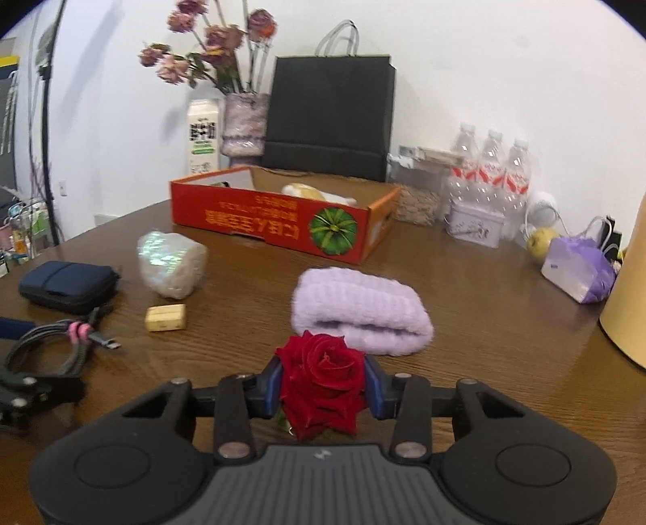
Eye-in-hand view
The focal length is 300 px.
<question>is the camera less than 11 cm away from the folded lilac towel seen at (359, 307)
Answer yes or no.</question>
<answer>No.</answer>
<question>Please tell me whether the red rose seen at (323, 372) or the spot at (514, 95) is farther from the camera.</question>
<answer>The spot at (514, 95).</answer>
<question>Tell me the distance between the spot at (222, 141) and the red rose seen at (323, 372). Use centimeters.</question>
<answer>63.7 cm.</answer>
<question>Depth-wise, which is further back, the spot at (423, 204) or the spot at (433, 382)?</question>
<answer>The spot at (423, 204).</answer>
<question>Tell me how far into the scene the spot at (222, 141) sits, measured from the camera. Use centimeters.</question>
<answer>58.7 cm.</answer>
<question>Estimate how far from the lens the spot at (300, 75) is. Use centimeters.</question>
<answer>48.9 cm.</answer>
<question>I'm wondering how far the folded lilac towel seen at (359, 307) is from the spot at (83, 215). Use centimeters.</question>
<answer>153.5 cm.</answer>
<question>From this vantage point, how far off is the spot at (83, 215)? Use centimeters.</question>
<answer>107.8 cm.</answer>
